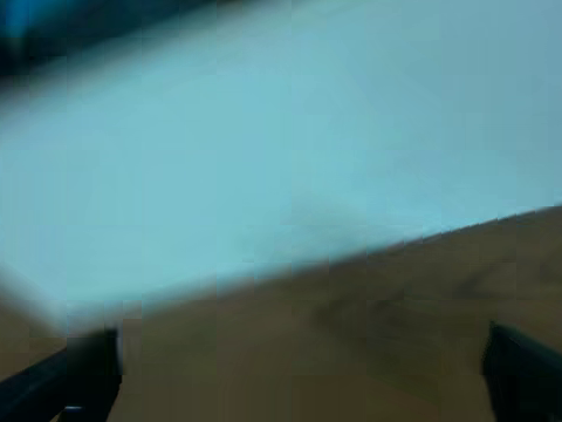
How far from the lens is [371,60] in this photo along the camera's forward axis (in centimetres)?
39.2

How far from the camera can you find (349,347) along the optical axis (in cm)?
48.9

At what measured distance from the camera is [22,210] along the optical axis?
1.845 ft

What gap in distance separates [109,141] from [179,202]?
0.394 feet

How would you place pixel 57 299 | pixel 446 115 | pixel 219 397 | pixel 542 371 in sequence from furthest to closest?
pixel 57 299 > pixel 219 397 > pixel 446 115 > pixel 542 371

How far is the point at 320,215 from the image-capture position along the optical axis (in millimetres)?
546

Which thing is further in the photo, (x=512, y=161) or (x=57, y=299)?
(x=57, y=299)

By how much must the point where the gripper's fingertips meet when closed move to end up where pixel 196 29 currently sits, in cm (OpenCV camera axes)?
(-8.7, -21.5, 28.8)

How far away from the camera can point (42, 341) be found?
688 millimetres

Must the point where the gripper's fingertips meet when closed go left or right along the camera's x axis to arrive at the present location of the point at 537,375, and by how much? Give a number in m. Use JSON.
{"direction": "right", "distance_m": 0.047}

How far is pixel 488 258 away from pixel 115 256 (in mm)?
568

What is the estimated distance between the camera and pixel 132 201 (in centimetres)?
54.1

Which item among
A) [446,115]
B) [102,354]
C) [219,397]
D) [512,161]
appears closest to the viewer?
[102,354]

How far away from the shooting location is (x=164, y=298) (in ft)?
2.183

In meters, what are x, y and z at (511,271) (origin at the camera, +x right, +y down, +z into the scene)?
(0.303, 0.080, 0.487)

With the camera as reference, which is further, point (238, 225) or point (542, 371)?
point (238, 225)

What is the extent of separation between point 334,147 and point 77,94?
0.987 feet

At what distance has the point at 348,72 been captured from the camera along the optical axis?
40.2 centimetres

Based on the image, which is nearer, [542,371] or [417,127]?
[542,371]

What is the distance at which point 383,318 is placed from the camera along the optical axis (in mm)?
503

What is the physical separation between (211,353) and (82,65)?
406 millimetres

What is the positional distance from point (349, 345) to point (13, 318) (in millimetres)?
573

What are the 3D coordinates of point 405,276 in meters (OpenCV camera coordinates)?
(0.178, 0.093, 0.536)

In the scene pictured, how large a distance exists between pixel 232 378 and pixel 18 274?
43.1 centimetres

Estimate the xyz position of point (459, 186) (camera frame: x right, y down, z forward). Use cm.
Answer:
(24.0, -3.2, 50.1)

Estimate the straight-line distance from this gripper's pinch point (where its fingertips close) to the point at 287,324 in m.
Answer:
0.469

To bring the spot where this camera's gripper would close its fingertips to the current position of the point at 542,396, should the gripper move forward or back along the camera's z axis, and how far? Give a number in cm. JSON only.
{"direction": "back", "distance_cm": 2.7}
